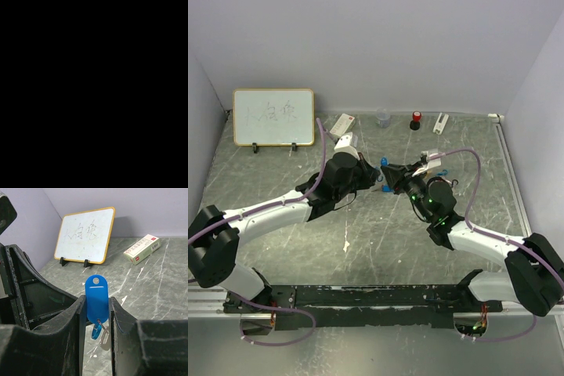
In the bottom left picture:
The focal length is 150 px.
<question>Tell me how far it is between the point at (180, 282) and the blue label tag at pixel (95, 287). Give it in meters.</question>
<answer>~0.32 m</answer>
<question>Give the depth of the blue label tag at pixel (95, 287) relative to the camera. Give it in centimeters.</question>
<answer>~15 cm</answer>
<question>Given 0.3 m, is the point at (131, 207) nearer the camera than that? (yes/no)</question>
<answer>no</answer>
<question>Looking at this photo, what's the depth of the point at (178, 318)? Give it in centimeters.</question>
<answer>~32 cm</answer>
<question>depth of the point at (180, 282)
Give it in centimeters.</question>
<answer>~38 cm</answer>
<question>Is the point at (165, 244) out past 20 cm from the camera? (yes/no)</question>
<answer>yes</answer>
